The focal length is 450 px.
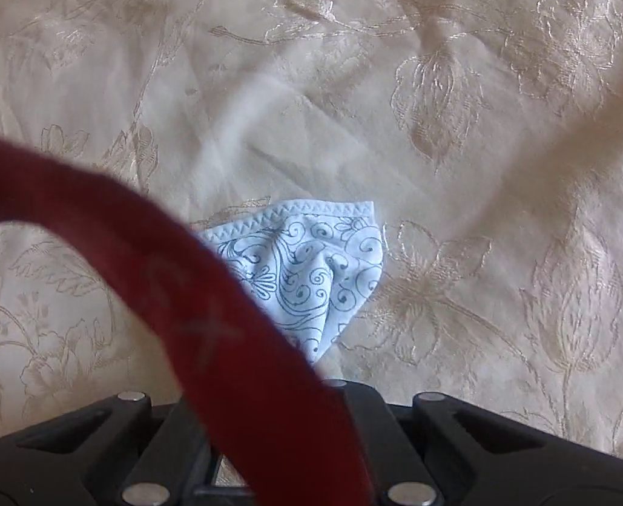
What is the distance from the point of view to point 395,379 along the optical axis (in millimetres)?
193

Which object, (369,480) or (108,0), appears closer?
(369,480)

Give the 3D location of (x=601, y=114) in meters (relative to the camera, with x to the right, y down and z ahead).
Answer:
(0.147, -0.069, 0.186)

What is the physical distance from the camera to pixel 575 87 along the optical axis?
195mm

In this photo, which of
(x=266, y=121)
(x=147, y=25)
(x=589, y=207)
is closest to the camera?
(x=589, y=207)

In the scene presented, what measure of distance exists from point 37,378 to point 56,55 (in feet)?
0.862

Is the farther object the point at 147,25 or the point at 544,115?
the point at 147,25

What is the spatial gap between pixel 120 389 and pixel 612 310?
24.3cm

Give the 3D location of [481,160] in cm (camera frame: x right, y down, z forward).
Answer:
(8.5, -4.6, 21.3)

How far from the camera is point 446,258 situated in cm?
20.2

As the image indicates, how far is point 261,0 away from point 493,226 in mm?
210

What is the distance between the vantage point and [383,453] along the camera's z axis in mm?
70

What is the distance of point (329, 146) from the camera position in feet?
0.767

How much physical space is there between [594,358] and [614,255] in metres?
0.046

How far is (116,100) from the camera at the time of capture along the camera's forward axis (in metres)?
0.275

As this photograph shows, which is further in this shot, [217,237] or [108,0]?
[108,0]

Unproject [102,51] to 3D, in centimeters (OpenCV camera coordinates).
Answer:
(-15.8, -15.6, 29.7)

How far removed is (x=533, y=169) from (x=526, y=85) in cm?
4.8

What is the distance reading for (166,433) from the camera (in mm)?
75

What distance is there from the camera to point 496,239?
196mm

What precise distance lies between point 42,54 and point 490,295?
387mm

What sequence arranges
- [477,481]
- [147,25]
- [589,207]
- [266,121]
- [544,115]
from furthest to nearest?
[147,25] → [266,121] → [544,115] → [589,207] → [477,481]

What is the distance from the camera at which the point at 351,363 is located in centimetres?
20.0
